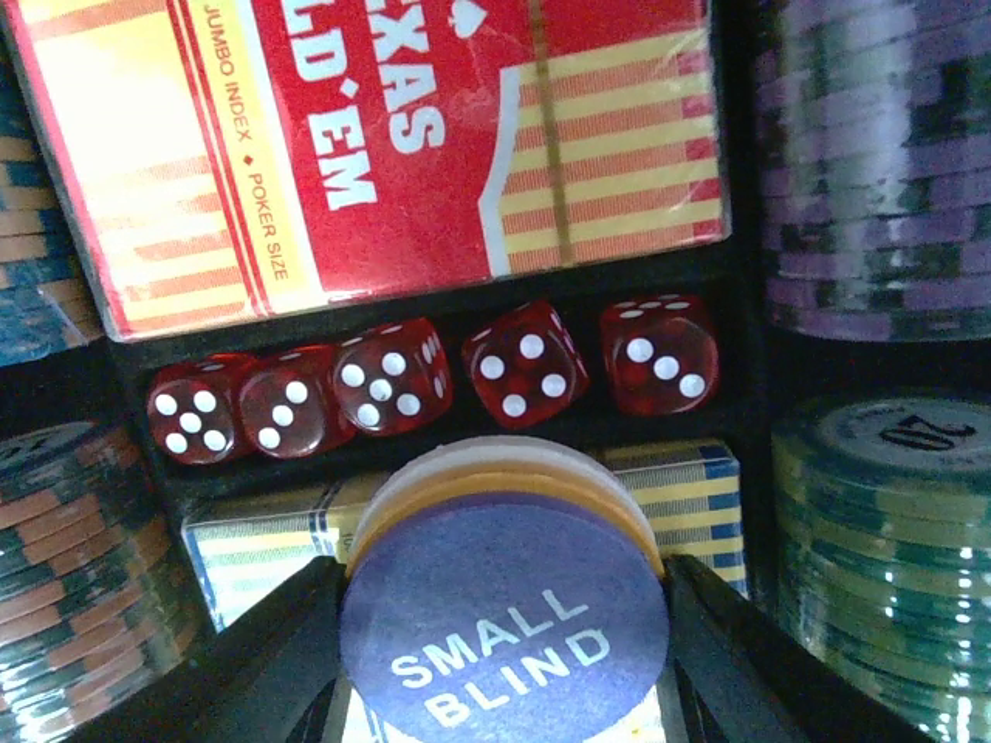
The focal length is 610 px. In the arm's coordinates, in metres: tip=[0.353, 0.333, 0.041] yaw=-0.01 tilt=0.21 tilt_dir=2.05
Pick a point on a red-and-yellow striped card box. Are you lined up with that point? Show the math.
Red-and-yellow striped card box: at (267, 158)
Going straight down, the gripper lands at: (502, 585)
Gap right in the image ≈ -0.033 m
Gap up in the image ≈ 0.064 m
Image right, in the arm's axes = (cos(yaw), sin(yaw)) = (cos(-0.01), sin(-0.01)) = (1.000, -0.010)
Image up, in the arm's axes = (-sin(yaw), cos(yaw)) = (0.010, 1.000)
Move = gap right · image right + gap up · image up = -0.033 · (1.000, -0.010) + 0.064 · (0.010, 1.000) = (-0.032, 0.064) m
Target = tip + move = (0.353, 0.333) + (-0.032, 0.064) = (0.321, 0.397) m
Length of the move = √((-0.032)² + 0.064²) = 0.072 m
Lined up (within 0.02 m)? 0.072 ≥ 0.02, so no
